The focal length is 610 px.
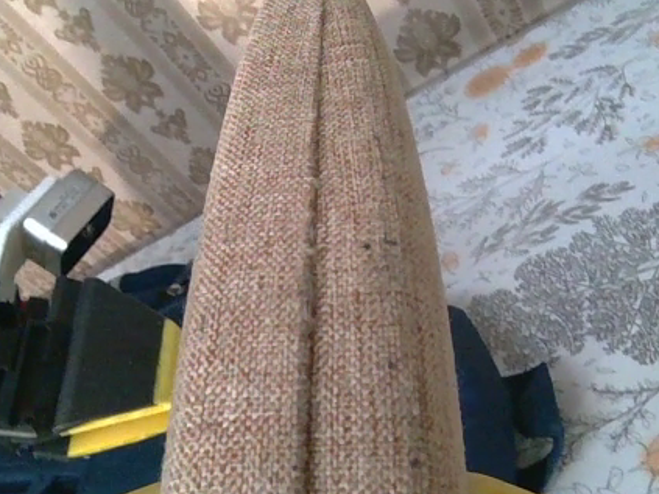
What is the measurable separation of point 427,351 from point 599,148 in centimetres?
39.4

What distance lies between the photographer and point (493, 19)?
59.4cm

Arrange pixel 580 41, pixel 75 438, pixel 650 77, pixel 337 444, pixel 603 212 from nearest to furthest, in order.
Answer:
pixel 337 444 < pixel 75 438 < pixel 603 212 < pixel 650 77 < pixel 580 41

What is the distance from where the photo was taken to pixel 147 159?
71.9 centimetres

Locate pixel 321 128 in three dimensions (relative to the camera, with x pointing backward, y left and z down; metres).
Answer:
(-0.082, 0.001, -0.016)

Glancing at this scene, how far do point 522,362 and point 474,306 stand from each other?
0.057 meters

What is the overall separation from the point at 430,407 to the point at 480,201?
1.319 ft

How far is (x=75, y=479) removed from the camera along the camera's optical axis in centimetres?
37.1

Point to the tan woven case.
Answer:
[312, 295]

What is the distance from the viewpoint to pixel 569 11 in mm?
541

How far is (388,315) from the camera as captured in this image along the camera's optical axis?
69 mm

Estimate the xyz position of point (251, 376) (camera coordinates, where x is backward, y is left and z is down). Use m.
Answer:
(-0.065, 0.008, 0.014)

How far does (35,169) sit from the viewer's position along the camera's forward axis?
2.407 ft

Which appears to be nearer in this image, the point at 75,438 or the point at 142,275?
the point at 75,438

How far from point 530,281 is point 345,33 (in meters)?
0.315

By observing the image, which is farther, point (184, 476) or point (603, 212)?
point (603, 212)

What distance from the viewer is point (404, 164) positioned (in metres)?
0.083

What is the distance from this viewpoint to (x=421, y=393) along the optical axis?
66mm
